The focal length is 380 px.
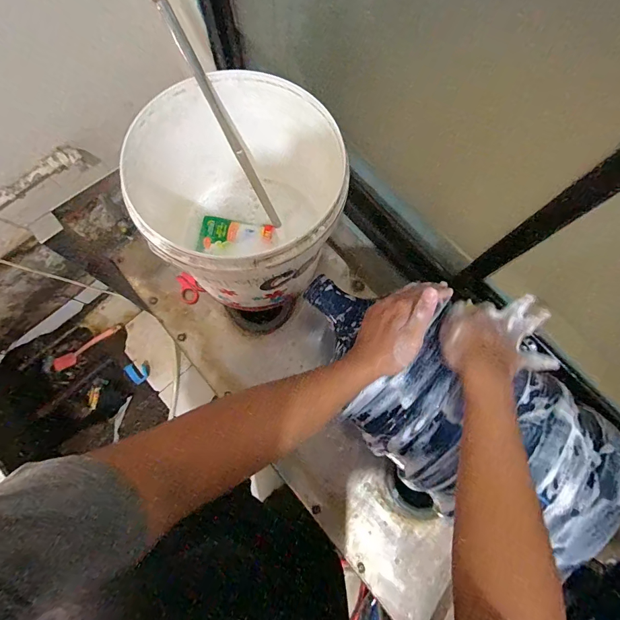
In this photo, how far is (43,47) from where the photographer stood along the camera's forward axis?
75.4 centimetres

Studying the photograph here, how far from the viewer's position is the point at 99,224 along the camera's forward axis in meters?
1.156

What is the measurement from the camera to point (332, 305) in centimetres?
61.1

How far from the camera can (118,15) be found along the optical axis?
33.30 inches

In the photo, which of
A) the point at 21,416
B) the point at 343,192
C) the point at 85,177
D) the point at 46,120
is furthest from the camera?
the point at 21,416

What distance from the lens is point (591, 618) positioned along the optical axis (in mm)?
592

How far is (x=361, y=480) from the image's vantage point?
699 millimetres

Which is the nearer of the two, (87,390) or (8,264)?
(8,264)

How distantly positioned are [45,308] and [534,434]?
4.588 ft

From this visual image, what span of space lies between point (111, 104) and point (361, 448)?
1.046 m

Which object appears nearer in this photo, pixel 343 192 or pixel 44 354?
pixel 343 192

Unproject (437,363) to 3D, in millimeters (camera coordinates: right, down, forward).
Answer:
(166, 68, 492)

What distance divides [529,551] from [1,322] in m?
1.410

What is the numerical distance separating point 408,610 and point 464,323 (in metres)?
0.502

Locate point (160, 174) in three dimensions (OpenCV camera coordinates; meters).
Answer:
(-0.235, -0.217, 0.588)

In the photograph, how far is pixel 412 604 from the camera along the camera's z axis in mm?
654

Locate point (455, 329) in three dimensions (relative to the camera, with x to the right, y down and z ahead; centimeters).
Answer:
(18.2, 2.3, 47.0)

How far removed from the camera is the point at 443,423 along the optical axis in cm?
48.5

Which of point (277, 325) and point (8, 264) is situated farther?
point (8, 264)

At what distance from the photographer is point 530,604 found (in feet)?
1.074

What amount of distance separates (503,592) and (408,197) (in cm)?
56.0

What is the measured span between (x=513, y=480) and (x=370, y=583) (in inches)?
16.21

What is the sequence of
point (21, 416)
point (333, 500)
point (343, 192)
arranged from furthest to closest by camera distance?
1. point (21, 416)
2. point (333, 500)
3. point (343, 192)
